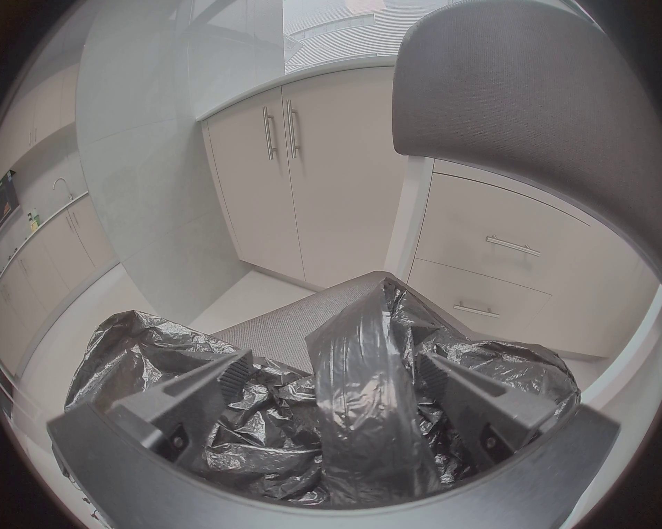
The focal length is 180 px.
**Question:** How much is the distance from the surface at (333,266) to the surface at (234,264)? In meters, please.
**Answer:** It's about 0.564 m.

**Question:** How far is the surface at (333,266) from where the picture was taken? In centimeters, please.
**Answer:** The surface at (333,266) sits about 62.4 cm away.

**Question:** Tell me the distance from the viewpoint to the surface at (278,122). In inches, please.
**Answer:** Roughly 15.7 in from the viewpoint.

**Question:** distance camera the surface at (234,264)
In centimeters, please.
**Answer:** Maybe 86.6 cm.

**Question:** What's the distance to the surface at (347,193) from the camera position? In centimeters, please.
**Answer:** Roughly 44.9 cm.

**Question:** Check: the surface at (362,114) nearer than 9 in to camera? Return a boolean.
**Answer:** False

